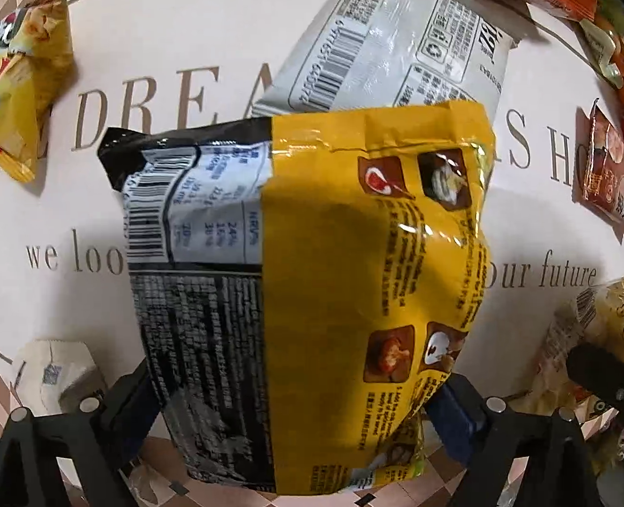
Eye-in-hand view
I'd like the distance from the camera to pixel (88, 284). [millimeters] Write numbers in words.
Answer: one hundred millimetres
What is the depth value of pixel (59, 142)? [millimeters] Write numbers in words.
Answer: eighty-eight millimetres
Tell me whether pixel (292, 19) is closer to the camera than pixel (472, 406). (yes/no)
Answer: no
Distance from pixel (112, 404) to pixel (181, 21)? [millimeters] Write numbers in words.
Answer: one hundred forty-eight millimetres
Which is farther out, pixel (181, 21) or pixel (112, 404)?
Answer: pixel (181, 21)
Looking at this photo, what's the depth of pixel (513, 156)? [millimeters] Write numbers in words.
Answer: one hundred eleven millimetres
